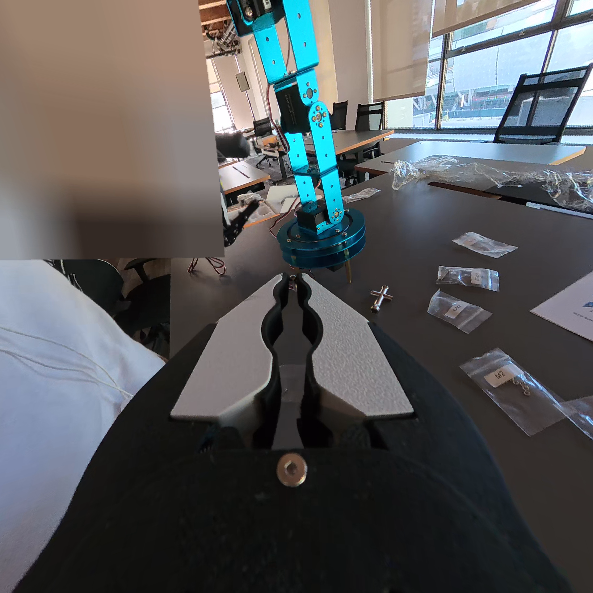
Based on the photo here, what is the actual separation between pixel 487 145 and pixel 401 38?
2972 millimetres

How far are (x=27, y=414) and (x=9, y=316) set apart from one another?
0.082m

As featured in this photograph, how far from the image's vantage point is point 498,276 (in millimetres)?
294

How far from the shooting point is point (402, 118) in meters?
4.214

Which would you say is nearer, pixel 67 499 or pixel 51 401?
pixel 51 401

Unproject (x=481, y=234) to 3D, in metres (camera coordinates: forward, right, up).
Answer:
(0.366, 0.272, 0.091)

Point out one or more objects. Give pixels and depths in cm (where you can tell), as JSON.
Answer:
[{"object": "white sheet", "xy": [571, 311], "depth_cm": 24.0}, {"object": "metal cross-shaped wrench", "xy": [380, 298], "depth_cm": 30.3}, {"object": "dark table", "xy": [417, 352]}]

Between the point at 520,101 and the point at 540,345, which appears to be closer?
the point at 540,345

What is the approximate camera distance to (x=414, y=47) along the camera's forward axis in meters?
3.387

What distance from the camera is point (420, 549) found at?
40 millimetres

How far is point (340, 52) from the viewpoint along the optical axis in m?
4.410

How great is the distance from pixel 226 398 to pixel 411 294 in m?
0.288

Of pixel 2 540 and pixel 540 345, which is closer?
pixel 2 540

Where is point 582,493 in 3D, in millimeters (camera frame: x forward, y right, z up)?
(148, 170, -117)

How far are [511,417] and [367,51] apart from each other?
5.534 meters

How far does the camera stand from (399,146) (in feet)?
13.328

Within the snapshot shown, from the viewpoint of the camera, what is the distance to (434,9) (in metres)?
3.023

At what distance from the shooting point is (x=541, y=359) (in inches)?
8.36
